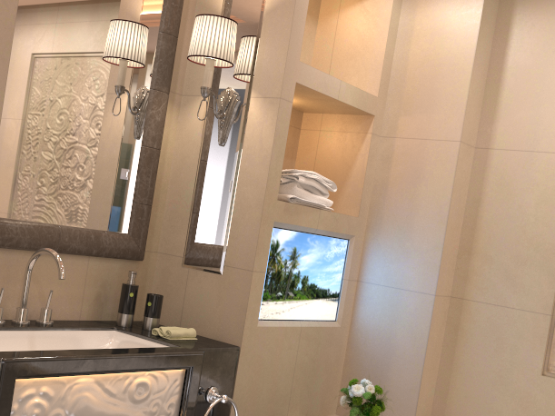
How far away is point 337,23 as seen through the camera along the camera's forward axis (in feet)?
12.1

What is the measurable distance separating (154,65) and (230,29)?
13.6 inches

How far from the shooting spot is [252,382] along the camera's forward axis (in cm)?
301

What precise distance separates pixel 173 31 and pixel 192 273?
0.94 metres

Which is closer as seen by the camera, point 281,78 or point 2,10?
point 2,10

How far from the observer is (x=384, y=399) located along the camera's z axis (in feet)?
11.2

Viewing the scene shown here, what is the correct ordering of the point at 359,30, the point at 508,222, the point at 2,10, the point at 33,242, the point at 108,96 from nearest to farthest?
the point at 2,10, the point at 33,242, the point at 108,96, the point at 508,222, the point at 359,30

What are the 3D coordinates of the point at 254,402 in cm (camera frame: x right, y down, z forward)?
(-9, 74, 304)

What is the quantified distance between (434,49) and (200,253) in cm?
133

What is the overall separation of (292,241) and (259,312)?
13.1 inches

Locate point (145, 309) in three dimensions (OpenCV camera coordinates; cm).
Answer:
(-49, 38, 297)

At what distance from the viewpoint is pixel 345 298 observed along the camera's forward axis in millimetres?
3497

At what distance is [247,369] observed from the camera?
9.79 ft

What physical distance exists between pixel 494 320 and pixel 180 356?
4.65 ft

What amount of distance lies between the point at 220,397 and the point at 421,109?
152cm

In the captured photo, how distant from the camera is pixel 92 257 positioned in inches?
117

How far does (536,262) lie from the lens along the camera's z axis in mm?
3269

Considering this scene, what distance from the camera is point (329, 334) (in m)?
3.42

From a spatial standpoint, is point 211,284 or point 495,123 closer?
point 211,284

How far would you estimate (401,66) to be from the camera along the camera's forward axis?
356 centimetres

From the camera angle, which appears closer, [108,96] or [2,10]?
[2,10]

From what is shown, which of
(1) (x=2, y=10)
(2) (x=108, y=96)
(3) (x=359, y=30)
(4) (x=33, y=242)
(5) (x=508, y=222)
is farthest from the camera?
(3) (x=359, y=30)

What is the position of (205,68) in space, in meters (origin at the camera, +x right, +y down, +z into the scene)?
(-0.26, -0.51, 2.98)
